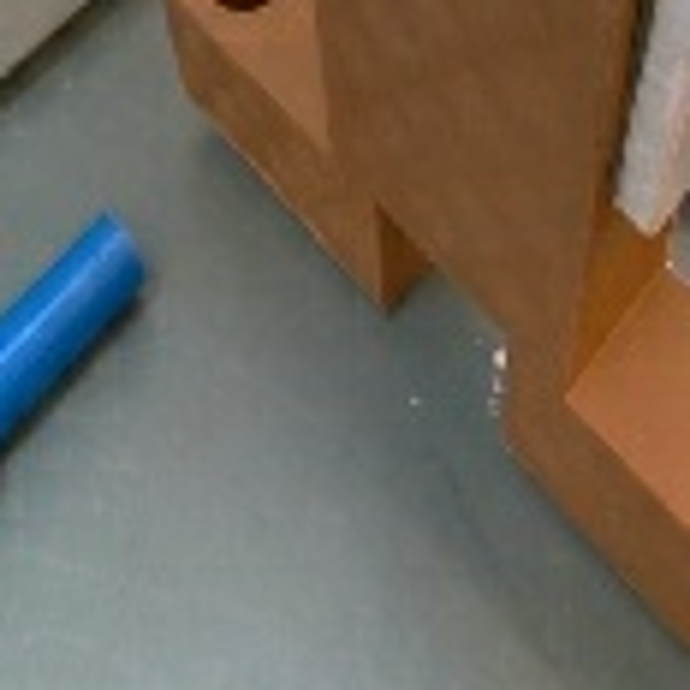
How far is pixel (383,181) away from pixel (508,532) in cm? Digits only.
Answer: 5.9
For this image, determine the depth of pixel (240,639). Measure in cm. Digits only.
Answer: 18.6
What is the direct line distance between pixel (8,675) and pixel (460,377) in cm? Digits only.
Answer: 9.9
